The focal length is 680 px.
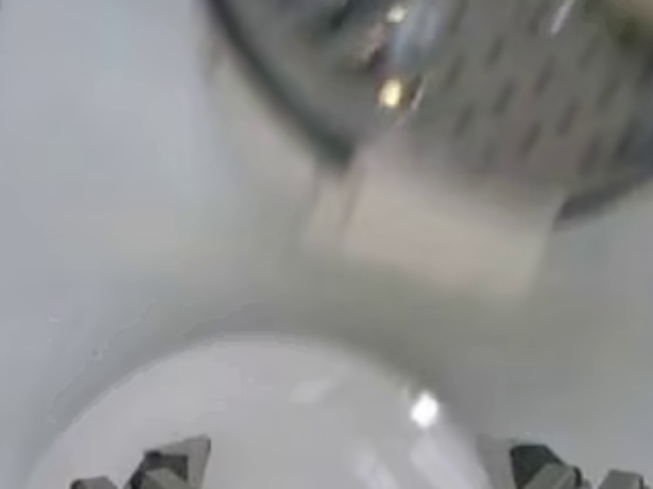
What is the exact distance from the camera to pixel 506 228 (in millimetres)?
262

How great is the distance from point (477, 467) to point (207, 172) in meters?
0.259

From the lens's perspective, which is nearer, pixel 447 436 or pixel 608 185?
pixel 608 185

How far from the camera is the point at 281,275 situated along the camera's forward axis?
442 mm

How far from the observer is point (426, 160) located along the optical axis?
0.255m

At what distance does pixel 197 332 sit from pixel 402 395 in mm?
136

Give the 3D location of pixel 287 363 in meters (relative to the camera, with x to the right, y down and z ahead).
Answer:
(-0.024, 0.074, 0.416)

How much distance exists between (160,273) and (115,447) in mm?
110

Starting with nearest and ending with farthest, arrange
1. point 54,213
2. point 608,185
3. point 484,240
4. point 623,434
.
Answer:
point 484,240, point 608,185, point 54,213, point 623,434

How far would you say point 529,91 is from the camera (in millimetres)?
332

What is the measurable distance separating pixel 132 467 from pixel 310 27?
0.897 feet

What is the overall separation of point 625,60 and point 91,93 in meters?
0.312

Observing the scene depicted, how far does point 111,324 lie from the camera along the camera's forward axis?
0.417 meters

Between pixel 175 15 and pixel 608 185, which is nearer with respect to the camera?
pixel 608 185

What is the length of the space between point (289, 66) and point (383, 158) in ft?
0.214

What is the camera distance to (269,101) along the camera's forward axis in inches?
11.32

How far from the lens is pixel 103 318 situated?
41.7 cm

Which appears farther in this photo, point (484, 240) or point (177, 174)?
point (177, 174)

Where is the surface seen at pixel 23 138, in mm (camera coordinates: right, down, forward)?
(-190, -66, 423)

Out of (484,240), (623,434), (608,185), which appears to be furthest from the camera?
(623,434)

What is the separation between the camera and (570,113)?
0.334 meters

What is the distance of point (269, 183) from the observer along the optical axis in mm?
449

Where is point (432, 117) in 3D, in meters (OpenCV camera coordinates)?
(0.049, -0.058, 0.320)
